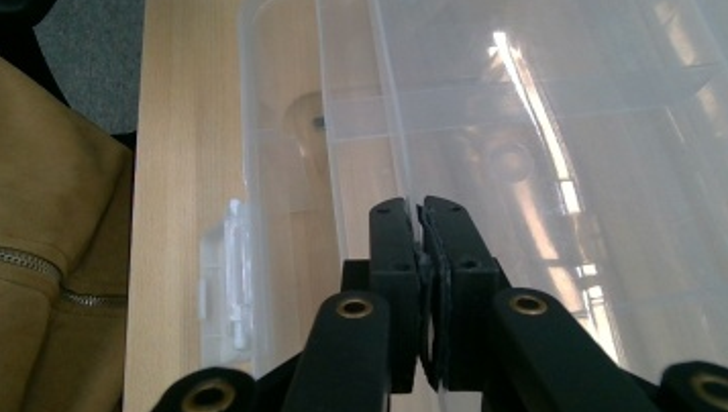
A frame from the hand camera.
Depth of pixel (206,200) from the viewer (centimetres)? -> That's 29.7 cm.
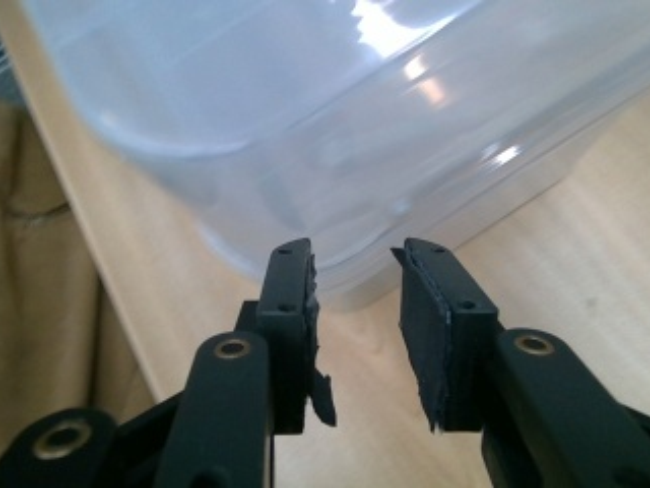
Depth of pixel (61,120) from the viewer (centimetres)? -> That's 30.3 cm.
